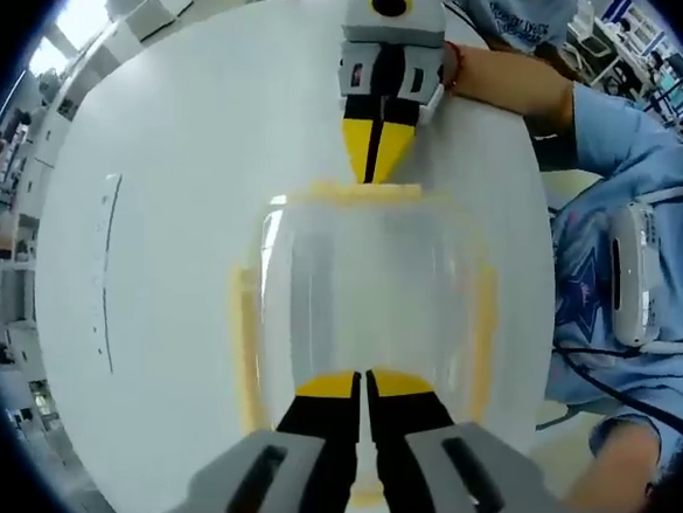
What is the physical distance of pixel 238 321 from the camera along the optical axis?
8.16 inches

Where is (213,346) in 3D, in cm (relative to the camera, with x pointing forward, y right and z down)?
(20.6, -12.7, 8.7)

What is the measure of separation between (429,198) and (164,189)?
0.298m

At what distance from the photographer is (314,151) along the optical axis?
0.223 m

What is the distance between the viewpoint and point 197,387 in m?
0.202

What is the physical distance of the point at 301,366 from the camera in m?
0.199

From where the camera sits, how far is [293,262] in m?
0.211

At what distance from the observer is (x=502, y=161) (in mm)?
210

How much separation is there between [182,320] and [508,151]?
15.64 inches

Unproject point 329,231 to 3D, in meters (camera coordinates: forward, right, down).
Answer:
(0.212, -0.010, -0.021)

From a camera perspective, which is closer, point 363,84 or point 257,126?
point 363,84

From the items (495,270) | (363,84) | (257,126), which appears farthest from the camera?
(257,126)

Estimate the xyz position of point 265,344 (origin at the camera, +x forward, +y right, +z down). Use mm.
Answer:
(203, -69, 78)

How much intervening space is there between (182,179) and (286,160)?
13.1cm

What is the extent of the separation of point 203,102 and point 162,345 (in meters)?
0.309

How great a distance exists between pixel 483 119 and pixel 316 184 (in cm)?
20.7

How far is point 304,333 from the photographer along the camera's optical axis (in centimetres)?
20.2

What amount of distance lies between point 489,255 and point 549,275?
0.277 feet

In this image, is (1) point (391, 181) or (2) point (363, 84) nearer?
(2) point (363, 84)

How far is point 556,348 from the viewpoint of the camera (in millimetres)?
220

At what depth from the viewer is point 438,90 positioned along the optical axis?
0.134 metres

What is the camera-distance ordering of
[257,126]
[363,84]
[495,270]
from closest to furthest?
[363,84], [495,270], [257,126]

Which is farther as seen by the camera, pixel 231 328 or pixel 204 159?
pixel 204 159
